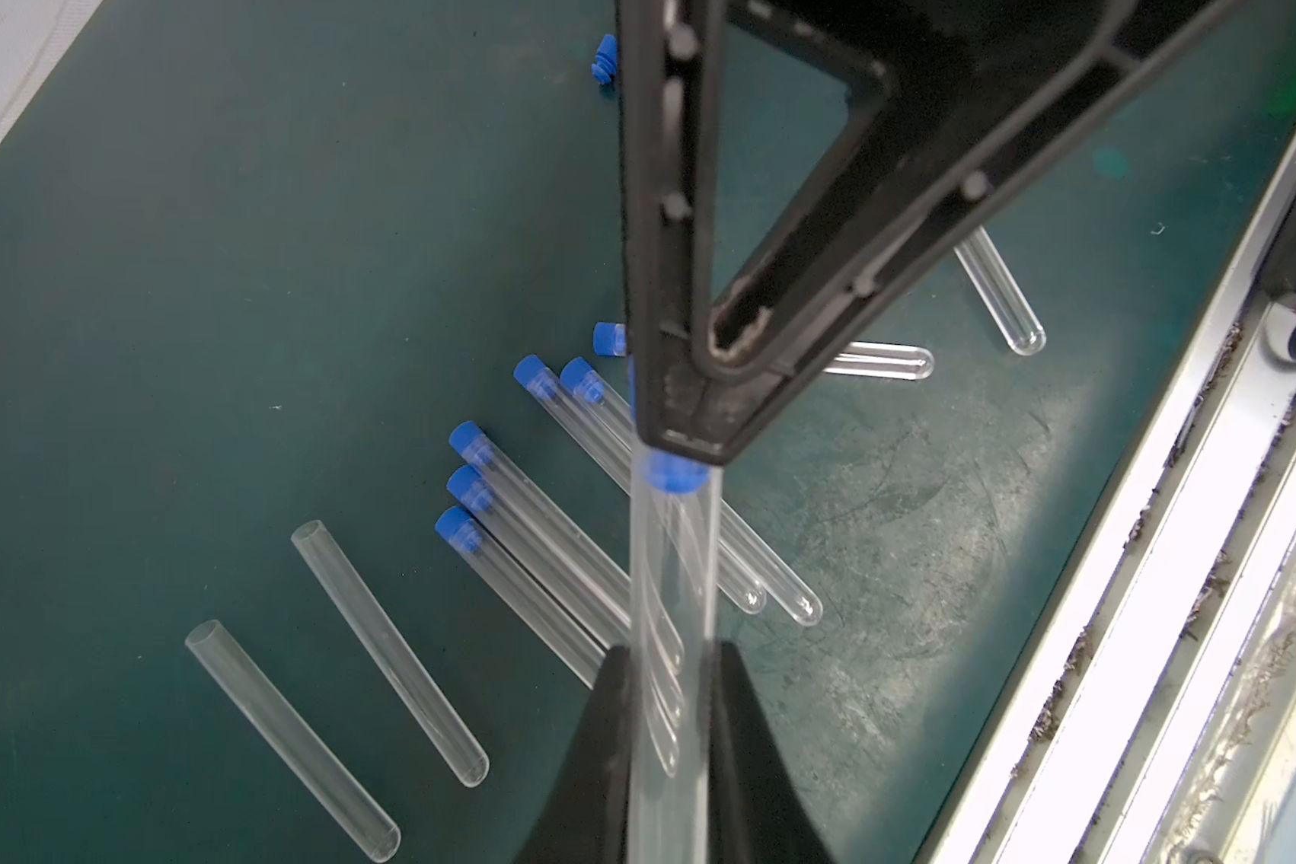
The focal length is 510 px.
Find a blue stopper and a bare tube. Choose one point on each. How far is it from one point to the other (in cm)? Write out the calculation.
Blue stopper: pixel (456, 526), depth ≈ 24.9 cm
Bare tube: pixel (435, 716), depth ≈ 24.2 cm
Gap across the image ≈ 8.3 cm
Depth gap = 24.9 - 24.2 = 0.7 cm
Distance = sqrt(gap across the image^2 + depth gap^2) = sqrt(8.3^2 + 0.7^2) = 8.3 cm
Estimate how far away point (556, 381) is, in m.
0.258
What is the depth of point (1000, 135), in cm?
5.4
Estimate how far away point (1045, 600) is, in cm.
20.9
